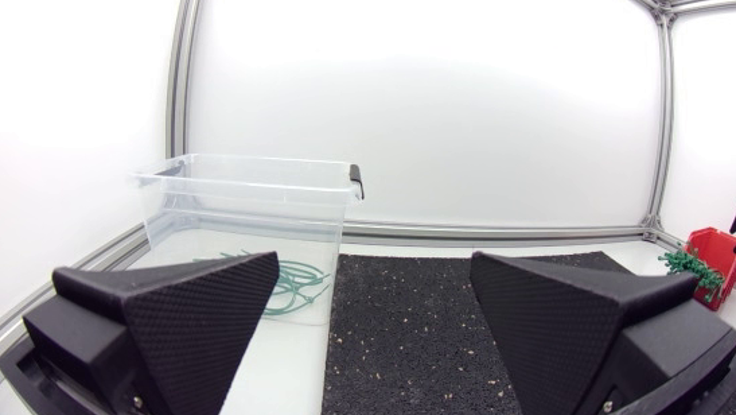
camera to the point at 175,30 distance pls 46.4 cm.
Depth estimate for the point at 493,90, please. 58.3 cm.
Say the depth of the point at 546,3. 51.9 cm.
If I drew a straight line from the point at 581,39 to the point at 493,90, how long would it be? 32.3 cm.
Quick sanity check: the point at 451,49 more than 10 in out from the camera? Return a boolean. True
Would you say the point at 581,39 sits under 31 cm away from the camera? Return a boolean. False
